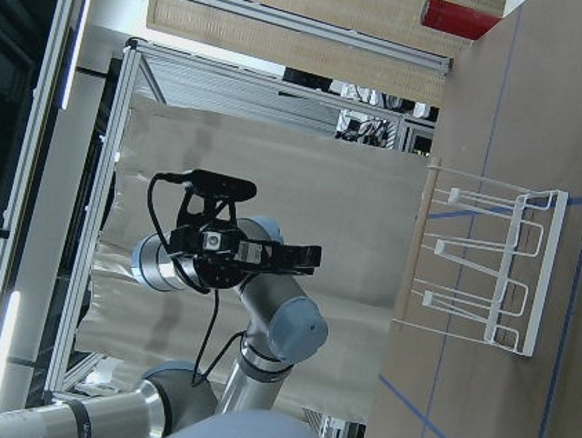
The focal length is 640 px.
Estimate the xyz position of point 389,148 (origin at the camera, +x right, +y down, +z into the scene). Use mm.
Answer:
(342, -243, 2205)

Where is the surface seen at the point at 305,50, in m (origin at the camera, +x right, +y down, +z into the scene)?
(0.047, -0.534, 2.050)

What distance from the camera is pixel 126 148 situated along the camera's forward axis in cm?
208.0

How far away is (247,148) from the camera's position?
211.2 centimetres

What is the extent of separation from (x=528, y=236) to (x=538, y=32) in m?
0.381

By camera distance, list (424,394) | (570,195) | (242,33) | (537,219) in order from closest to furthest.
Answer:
(570,195) < (537,219) < (424,394) < (242,33)

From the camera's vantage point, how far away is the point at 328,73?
2.087 meters

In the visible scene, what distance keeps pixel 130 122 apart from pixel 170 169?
0.197 metres

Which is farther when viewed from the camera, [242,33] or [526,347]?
[242,33]

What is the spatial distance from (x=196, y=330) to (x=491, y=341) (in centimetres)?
129.1

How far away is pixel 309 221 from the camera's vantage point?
210.2cm

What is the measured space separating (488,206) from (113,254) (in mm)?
1329

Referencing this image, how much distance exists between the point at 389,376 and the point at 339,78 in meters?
1.044

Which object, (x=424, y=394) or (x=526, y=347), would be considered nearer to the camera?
(x=526, y=347)

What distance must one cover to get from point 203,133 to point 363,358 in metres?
0.910

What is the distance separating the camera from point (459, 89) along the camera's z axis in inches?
57.07

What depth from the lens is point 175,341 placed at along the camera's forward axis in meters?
2.065

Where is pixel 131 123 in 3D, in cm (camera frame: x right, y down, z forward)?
(-51.2, -30.6, 208.7)

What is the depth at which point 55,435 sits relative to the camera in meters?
0.873

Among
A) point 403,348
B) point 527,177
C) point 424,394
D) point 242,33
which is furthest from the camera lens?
point 242,33

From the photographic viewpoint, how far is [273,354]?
2.864 feet

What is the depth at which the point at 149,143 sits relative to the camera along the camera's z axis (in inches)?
82.17

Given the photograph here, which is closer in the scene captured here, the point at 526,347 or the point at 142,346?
the point at 526,347
